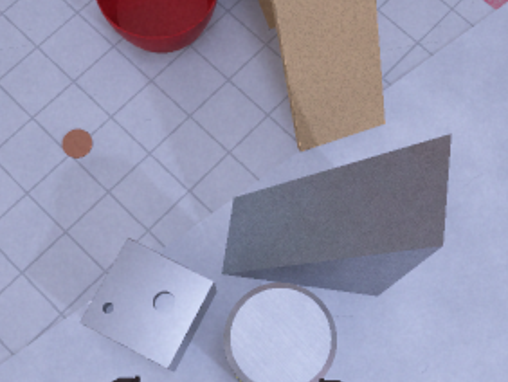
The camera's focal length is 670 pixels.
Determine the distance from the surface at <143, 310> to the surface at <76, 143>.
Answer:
around 0.163 m
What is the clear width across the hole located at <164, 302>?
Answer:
around 0.015 m
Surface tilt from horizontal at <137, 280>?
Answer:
around 0 degrees
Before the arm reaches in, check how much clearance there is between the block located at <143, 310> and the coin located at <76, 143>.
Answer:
around 0.091 m
